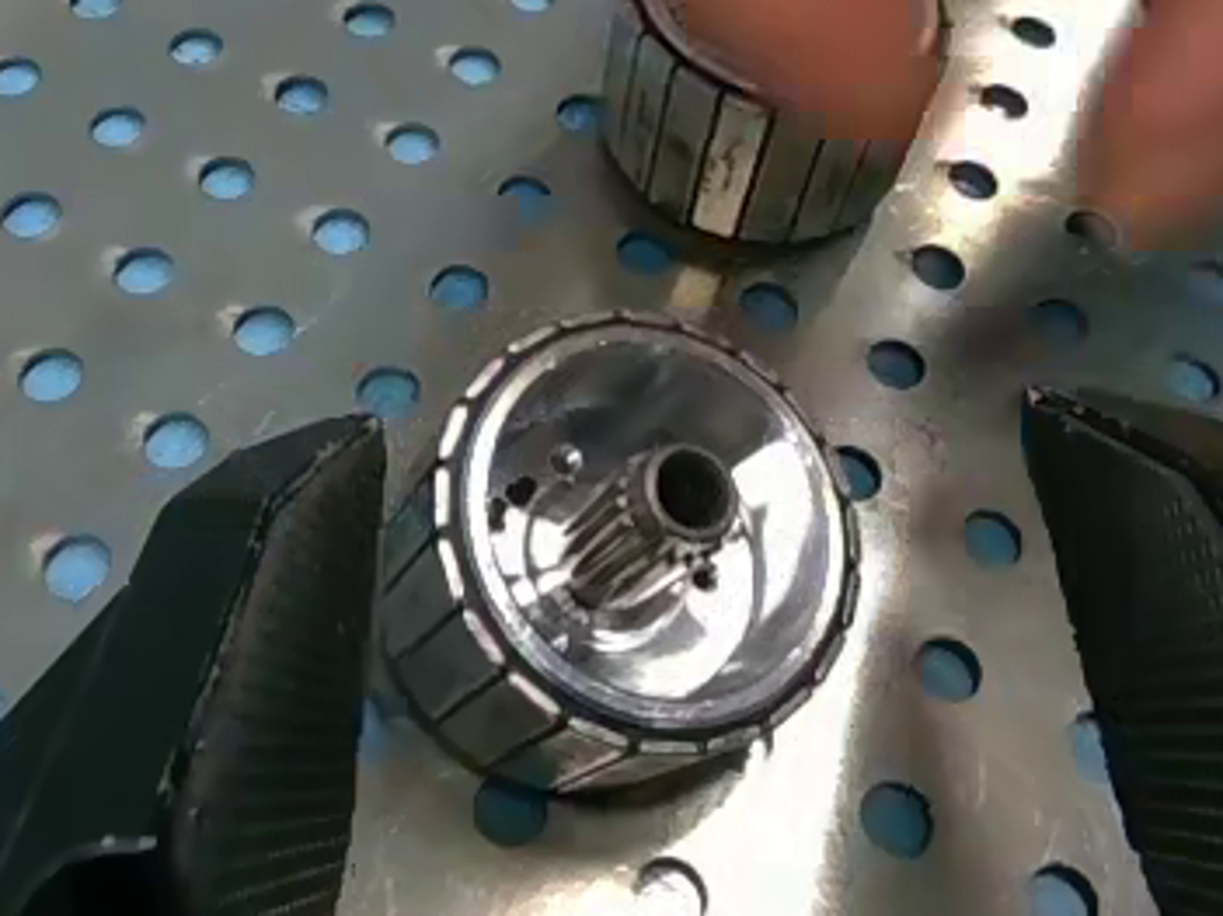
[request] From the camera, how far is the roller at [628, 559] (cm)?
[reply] 11.0
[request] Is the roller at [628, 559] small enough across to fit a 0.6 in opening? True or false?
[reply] False.
